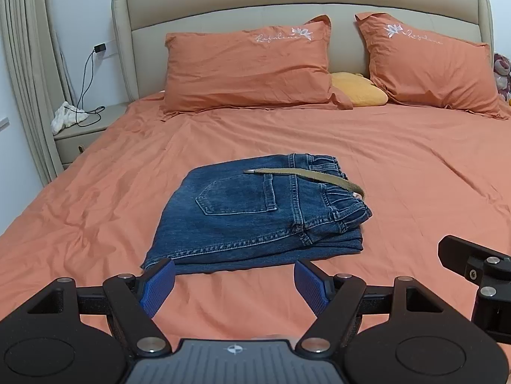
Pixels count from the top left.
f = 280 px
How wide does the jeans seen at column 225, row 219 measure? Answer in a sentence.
It's about 32.1 cm across.
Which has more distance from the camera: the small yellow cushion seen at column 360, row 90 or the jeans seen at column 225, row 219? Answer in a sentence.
I'd go with the small yellow cushion.
